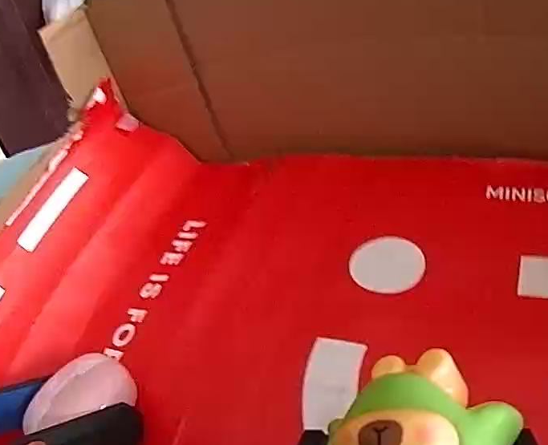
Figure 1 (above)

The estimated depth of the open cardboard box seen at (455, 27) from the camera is 198 millimeters.
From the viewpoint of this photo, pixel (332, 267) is 213 millimeters away.
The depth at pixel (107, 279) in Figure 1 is 263 millimeters.
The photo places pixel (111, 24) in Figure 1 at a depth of 282 millimeters.
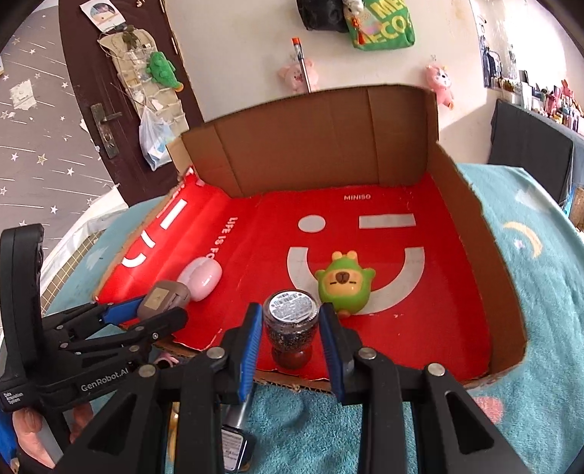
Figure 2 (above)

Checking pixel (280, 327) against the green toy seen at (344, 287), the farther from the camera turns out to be the green toy seen at (344, 287).
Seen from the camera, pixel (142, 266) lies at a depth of 252 millimeters.
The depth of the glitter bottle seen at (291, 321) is 109 millimeters.
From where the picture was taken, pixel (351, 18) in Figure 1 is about 219 millimeters away.
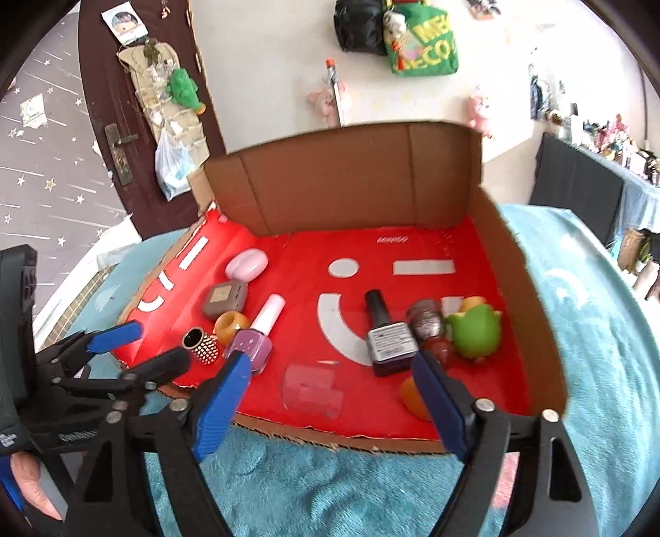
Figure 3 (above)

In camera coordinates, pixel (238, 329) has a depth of 215 millimeters.
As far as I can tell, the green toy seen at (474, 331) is 158 millimeters from the camera.
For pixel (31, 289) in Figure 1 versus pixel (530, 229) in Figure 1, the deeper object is pixel (31, 289) in Figure 1.
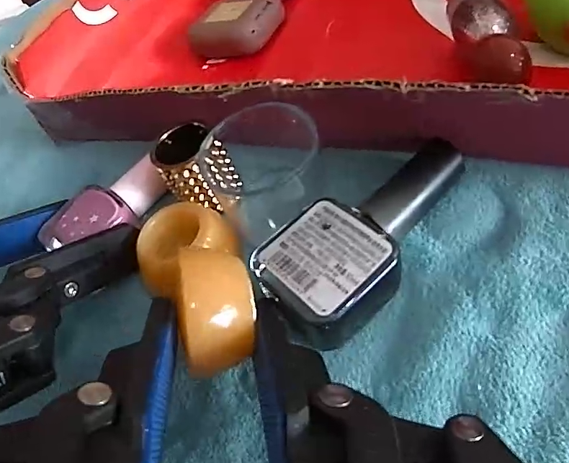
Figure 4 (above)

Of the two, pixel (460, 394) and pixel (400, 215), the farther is pixel (400, 215).
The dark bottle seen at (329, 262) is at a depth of 120 millimeters.
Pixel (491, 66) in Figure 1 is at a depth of 201 millimeters.
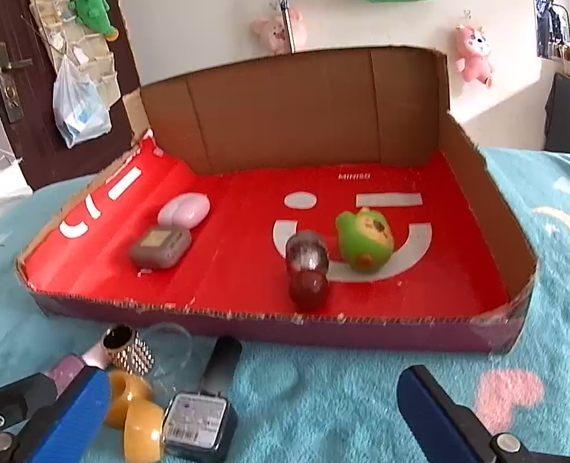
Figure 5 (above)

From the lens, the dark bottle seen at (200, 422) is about 149 millimeters away.
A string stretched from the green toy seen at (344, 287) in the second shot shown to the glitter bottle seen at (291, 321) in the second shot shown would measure 63 millimeters.
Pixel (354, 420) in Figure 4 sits 76 millimeters from the camera.
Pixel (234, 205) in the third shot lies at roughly 341 millimeters from the camera.
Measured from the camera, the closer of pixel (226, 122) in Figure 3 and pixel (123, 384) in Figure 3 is pixel (123, 384) in Figure 3.
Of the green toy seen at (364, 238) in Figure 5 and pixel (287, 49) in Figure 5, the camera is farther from pixel (287, 49) in Figure 5.
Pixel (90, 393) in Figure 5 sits 84 millimeters from the camera.
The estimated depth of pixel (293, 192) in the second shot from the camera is 340 millimeters.
